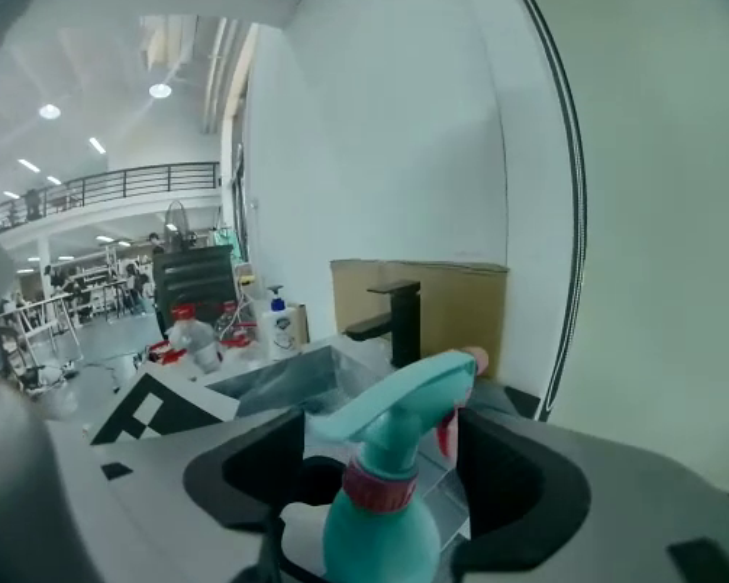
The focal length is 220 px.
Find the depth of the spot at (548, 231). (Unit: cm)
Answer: 26.0 centimetres.
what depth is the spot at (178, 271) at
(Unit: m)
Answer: 1.116 metres.
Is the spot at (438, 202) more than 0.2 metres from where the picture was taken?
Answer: Yes.
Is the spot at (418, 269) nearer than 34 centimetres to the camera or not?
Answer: No.
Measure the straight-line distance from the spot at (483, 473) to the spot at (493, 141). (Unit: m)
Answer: 0.454 metres.
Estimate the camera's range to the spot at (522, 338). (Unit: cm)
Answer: 31.5 centimetres.
